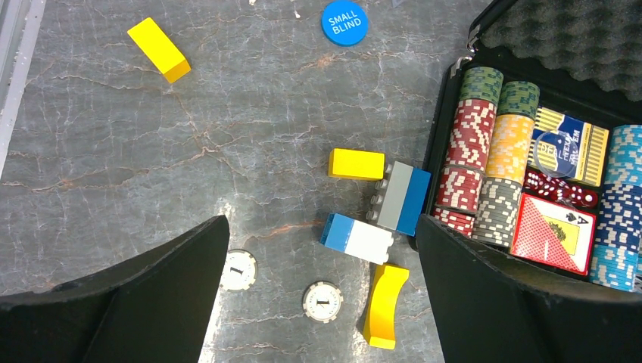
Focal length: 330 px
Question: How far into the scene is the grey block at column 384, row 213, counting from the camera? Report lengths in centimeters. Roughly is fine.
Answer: It's 31 cm away.

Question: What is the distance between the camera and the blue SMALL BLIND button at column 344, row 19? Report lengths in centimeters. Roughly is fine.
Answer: 35 cm.

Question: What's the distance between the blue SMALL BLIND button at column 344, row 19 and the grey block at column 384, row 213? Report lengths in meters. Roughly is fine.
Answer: I get 0.21 m.

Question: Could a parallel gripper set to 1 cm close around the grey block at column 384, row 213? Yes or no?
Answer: no

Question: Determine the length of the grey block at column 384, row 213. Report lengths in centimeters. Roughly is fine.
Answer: I'd guess 6 cm.

